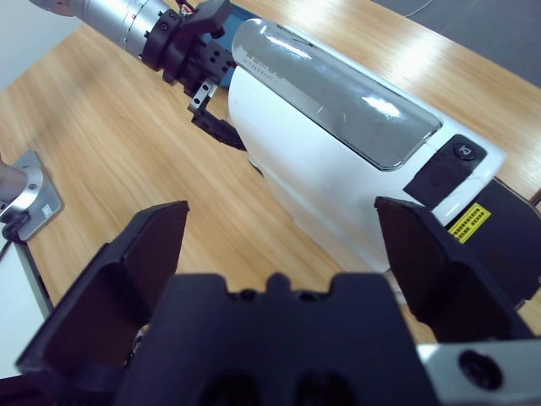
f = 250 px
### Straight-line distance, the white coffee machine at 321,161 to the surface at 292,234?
Roughly 20.6 cm in a straight line.

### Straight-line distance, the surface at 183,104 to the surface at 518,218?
Roughly 51.2 cm in a straight line.

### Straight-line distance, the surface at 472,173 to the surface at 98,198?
Roughly 52.8 cm in a straight line.

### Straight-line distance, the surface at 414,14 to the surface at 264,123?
Roughly 178.3 cm in a straight line.

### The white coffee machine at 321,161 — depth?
I'd estimate 17.3 cm.

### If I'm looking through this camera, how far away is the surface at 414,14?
Maybe 139.3 cm.

